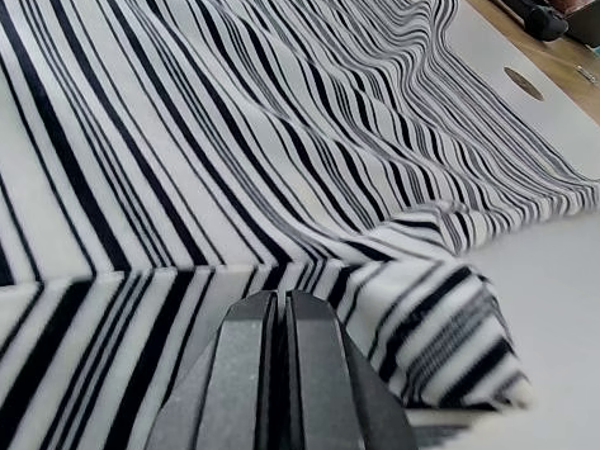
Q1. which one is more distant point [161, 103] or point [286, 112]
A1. point [286, 112]

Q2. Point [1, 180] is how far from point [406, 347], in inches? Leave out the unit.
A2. 4.5

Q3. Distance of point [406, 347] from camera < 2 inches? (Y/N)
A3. N

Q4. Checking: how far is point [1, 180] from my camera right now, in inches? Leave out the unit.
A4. 3.9

